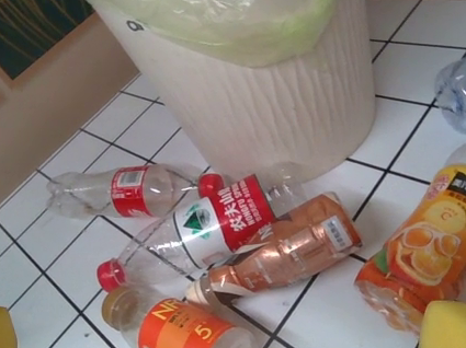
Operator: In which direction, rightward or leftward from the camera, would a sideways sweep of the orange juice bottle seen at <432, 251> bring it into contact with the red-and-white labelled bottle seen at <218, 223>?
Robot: leftward
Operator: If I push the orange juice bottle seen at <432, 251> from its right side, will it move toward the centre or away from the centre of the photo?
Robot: toward the centre
